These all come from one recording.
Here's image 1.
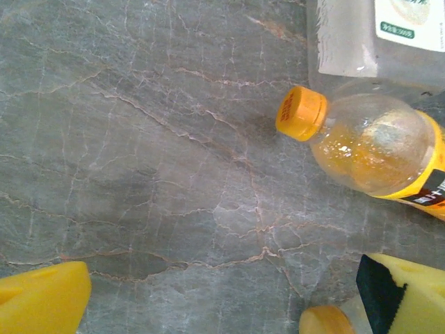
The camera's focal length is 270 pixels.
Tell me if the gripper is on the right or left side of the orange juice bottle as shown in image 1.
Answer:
Left
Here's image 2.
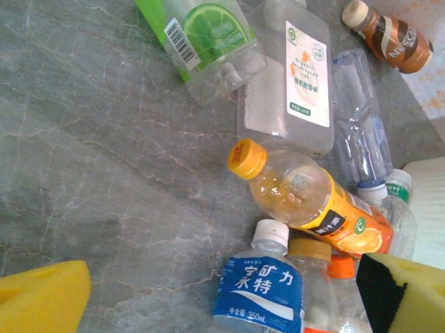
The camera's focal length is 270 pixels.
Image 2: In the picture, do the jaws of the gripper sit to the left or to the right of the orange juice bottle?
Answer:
Left
